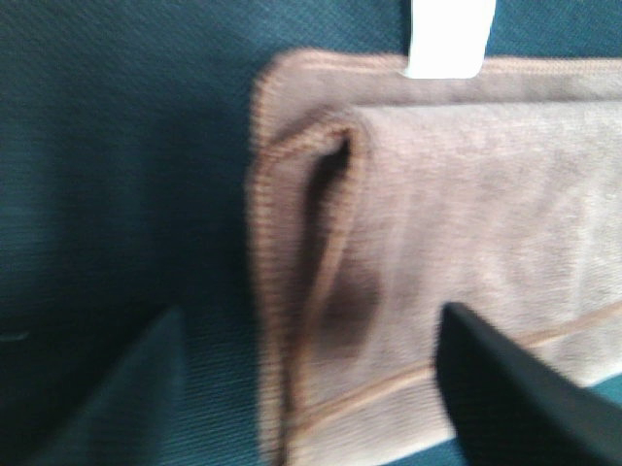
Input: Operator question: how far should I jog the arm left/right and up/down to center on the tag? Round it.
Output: right 0.05 meters; up 0.07 meters
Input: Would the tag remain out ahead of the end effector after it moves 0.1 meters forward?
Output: no
